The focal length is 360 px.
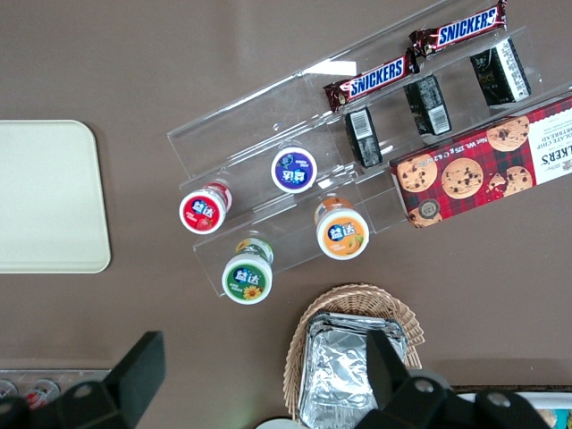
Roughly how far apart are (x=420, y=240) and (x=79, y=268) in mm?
582

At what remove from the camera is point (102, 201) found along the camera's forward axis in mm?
590

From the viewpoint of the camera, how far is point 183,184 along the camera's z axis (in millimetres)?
570

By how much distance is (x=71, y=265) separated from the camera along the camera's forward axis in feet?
2.00

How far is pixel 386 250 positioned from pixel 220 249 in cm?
28.0

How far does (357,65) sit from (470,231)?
331 millimetres

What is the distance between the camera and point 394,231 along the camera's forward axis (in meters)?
0.60

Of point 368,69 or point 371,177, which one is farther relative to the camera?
point 368,69

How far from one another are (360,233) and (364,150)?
13.0 cm

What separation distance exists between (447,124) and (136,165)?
46.6 cm

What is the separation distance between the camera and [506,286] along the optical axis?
2.035ft

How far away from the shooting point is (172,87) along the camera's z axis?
1.813 feet

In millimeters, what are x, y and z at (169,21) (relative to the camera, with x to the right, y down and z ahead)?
(-183, -287, 536)

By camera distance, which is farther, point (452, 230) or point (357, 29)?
point (452, 230)

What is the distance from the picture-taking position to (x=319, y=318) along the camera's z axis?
56.5 centimetres

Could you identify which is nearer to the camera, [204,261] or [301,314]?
[204,261]

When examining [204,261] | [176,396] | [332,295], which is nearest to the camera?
[204,261]

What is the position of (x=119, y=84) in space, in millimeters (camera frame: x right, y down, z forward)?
(-267, -198, 553)

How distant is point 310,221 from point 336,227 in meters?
0.18

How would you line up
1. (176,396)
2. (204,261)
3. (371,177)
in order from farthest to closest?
1. (176,396)
2. (204,261)
3. (371,177)

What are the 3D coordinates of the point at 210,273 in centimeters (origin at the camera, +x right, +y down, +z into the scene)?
(-12.2, 9.3, 53.6)

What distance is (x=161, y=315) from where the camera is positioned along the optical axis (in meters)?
0.63

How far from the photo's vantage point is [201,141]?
0.56 m
